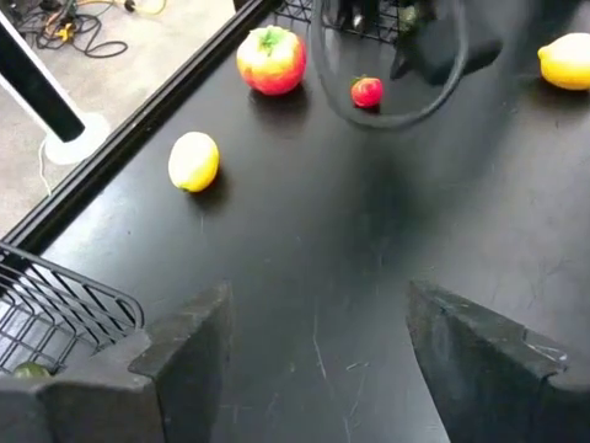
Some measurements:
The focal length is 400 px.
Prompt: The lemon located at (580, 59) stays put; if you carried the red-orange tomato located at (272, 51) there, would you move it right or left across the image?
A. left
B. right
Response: B. right

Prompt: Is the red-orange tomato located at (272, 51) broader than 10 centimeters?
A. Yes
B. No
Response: B. No

